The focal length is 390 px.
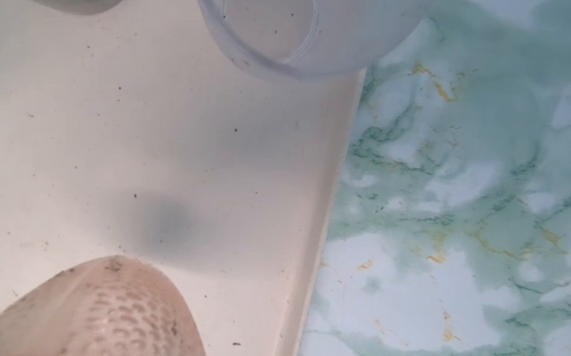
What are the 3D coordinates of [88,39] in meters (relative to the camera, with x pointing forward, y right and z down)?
(0.170, -0.090, -0.060)

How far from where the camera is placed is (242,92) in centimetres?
19.0

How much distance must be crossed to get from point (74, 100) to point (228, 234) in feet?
0.314

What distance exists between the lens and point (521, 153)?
230mm

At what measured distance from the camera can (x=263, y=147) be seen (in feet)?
0.638

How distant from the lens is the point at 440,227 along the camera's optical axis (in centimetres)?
22.4

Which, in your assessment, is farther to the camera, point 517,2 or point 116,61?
point 517,2

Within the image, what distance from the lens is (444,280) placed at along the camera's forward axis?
228 mm

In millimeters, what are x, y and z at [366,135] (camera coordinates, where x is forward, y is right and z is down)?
(210, 38, -19)

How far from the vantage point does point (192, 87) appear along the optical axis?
184 mm

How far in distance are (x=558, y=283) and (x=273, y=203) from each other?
0.164m

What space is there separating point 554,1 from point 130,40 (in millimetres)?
204

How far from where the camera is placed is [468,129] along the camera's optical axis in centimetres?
22.2

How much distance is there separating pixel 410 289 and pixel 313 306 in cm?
5.3

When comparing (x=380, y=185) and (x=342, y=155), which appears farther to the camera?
(x=380, y=185)

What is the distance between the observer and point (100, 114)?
17.4cm
